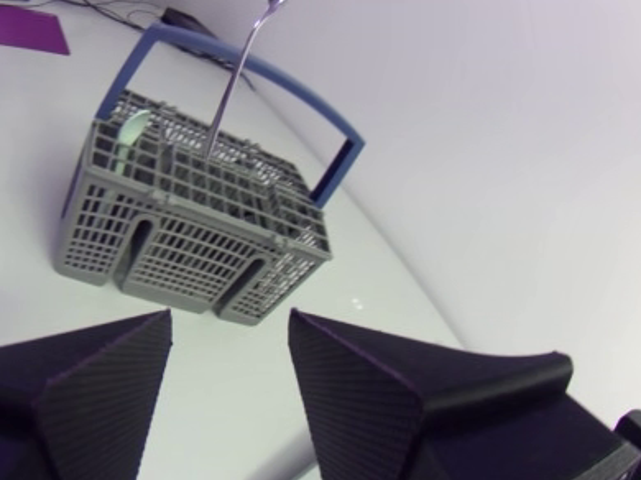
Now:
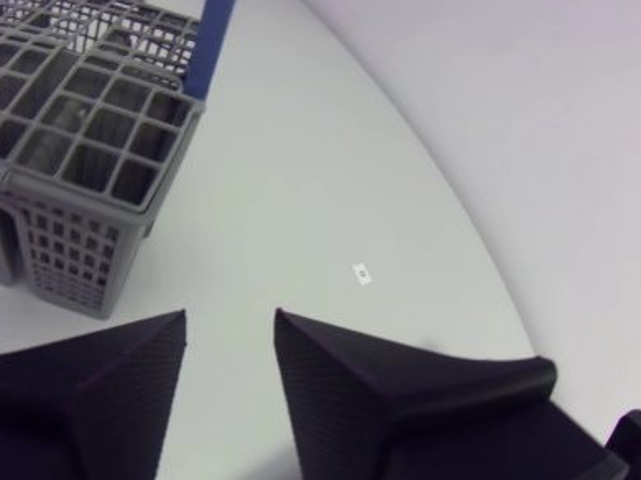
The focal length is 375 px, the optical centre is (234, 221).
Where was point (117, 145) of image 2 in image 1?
[303, 228]
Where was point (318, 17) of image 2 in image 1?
[291, 130]
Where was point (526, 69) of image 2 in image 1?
[447, 169]
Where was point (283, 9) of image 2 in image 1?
[270, 125]
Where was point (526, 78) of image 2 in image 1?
[447, 175]
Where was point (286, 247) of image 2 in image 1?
[318, 288]
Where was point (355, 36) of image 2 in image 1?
[322, 147]
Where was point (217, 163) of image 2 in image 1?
hidden
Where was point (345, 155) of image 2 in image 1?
[332, 236]
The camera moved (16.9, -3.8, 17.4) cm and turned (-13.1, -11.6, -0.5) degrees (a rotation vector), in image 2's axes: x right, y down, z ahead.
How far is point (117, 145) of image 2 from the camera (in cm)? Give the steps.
Same point in image 1: (303, 228)
Lens distortion: small
Corrected for the turn = (303, 228) rotated by (13.1, 11.6, 0.5) degrees = (389, 140)
Parallax in x = 389 − 117 = 272 px
Pixels from centre = 389 − 234 = 155 px
Depth = (focal length × move right − pixels from centre × move ahead) / parallax = (375 × 16.9 − 155 × 17.4) / 272 = (6337.5 − 2697) / 272 = 3640.5 / 272 = 13.4 cm
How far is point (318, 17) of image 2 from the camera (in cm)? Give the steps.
Same point in image 1: (291, 130)
Lens distortion: too large to triangulate
Depth by eye ≈ 64.6 cm
